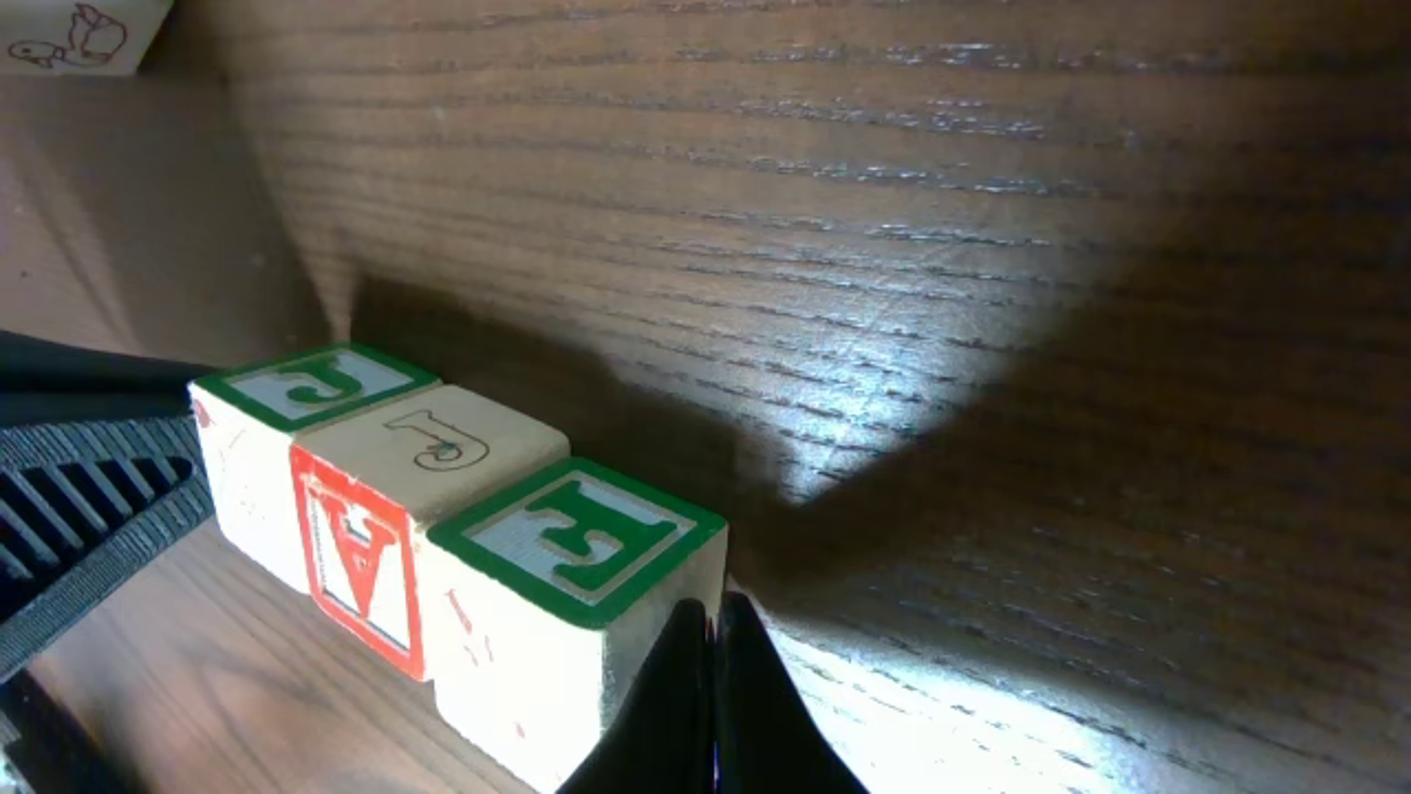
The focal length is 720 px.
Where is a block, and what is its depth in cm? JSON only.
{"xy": [565, 563], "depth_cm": 8.8}
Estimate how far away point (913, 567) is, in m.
0.087
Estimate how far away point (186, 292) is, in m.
0.175
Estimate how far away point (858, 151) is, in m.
0.076
